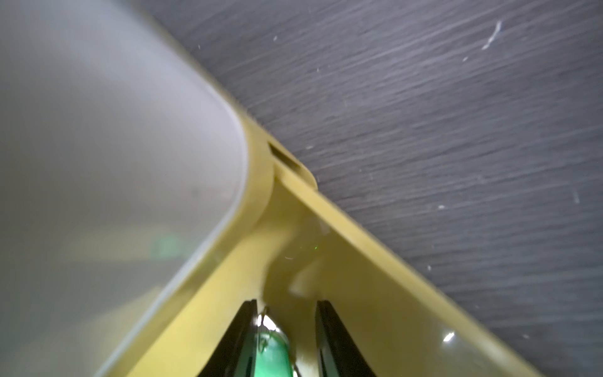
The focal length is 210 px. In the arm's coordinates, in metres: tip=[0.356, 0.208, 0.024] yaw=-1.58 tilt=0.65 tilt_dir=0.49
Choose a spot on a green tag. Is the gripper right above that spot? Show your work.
Green tag: pixel (272, 356)
Spot straight below the gripper: (296, 305)
Error right in the image ≈ -0.009 m
Error up in the image ≈ -0.019 m
Image right, in the arm's axes = (cos(yaw), sin(yaw)) = (cos(-1.58), sin(-1.58)) = (-0.009, -1.000)
Image up, in the arm's axes = (-sin(yaw), cos(yaw)) = (1.000, -0.009)
Move = error right * image right + error up * image up = -0.009 * (-0.009, -1.000) + (-0.019) * (1.000, -0.009) = (-0.019, 0.009) m
Goal = tip + move = (0.356, 0.208) + (-0.019, 0.009) = (0.337, 0.217) m
Length of the move = sqrt((-0.019)^2 + 0.009^2) = 0.021 m
Lined up (within 0.02 m)? 0.021 >= 0.02, so no
